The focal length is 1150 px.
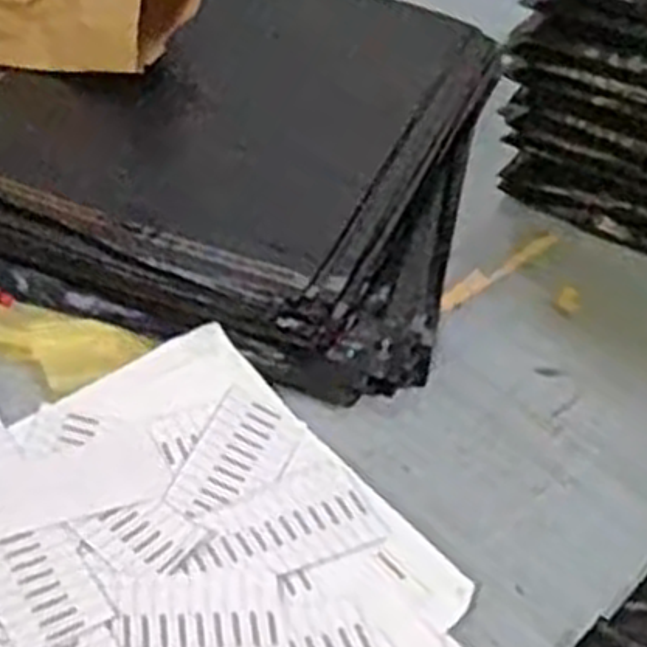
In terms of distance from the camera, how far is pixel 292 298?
651mm

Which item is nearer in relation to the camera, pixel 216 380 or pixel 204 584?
pixel 204 584

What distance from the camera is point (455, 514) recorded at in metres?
0.594

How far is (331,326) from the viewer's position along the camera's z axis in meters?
0.647

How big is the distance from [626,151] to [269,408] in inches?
12.04

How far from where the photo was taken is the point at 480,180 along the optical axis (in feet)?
2.772

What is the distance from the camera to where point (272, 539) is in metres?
0.558

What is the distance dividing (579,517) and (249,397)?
0.175m

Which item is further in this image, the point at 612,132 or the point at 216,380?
the point at 612,132

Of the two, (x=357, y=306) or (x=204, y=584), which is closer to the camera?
(x=204, y=584)

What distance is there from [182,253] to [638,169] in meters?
0.307

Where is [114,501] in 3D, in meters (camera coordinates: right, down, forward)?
(-0.101, 0.085, 0.559)

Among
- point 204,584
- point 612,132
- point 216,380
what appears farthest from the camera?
point 612,132

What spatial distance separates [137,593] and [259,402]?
0.439 feet

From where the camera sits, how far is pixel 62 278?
66.3cm

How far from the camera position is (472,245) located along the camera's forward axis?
2.572 ft

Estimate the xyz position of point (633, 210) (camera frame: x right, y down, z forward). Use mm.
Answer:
(206, -77, 789)

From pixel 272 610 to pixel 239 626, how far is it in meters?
0.017

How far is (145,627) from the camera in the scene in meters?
0.508

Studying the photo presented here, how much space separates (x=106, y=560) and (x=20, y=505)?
0.171 feet

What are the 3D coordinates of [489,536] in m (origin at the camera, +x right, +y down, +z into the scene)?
(0.079, 0.101, 0.585)

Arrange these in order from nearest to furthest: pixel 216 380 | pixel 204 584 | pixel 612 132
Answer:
pixel 204 584 → pixel 216 380 → pixel 612 132

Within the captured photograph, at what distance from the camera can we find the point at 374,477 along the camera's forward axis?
602 mm
